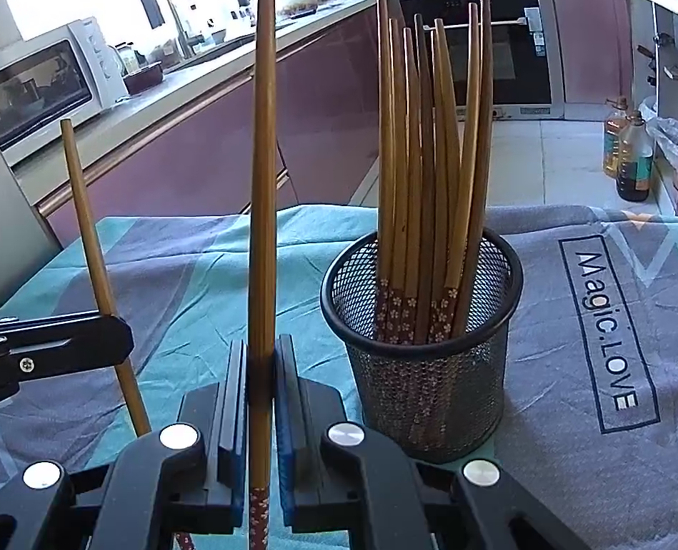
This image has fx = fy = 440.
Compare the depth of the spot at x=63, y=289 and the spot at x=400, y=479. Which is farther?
spot at x=63, y=289
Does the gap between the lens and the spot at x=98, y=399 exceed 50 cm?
No
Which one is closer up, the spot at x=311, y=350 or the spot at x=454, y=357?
spot at x=454, y=357
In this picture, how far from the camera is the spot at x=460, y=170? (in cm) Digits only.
18.8
